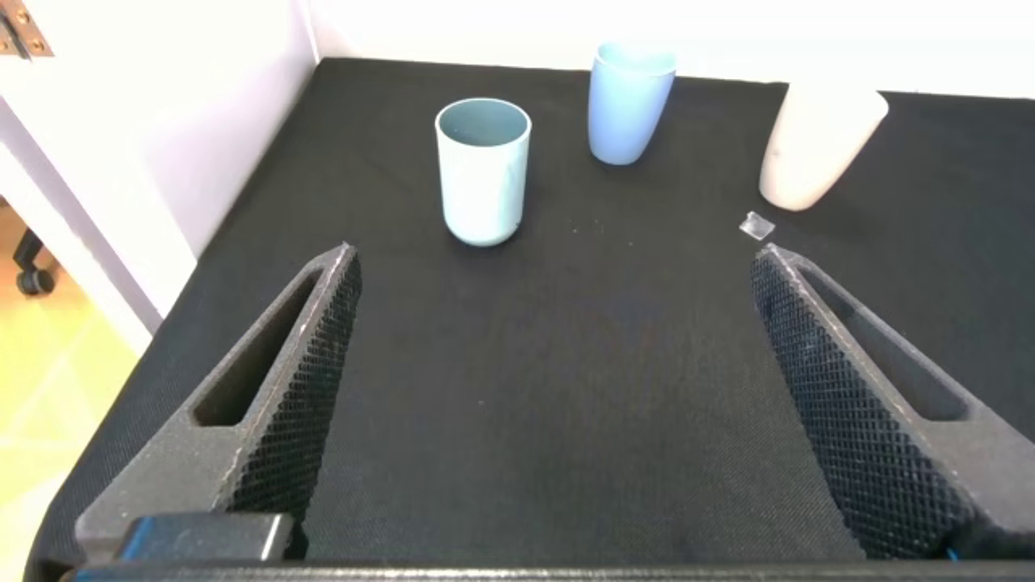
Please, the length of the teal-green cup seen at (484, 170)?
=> 117 millimeters
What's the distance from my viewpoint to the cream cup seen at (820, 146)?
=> 433 millimeters
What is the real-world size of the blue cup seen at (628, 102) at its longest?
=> 113 millimeters
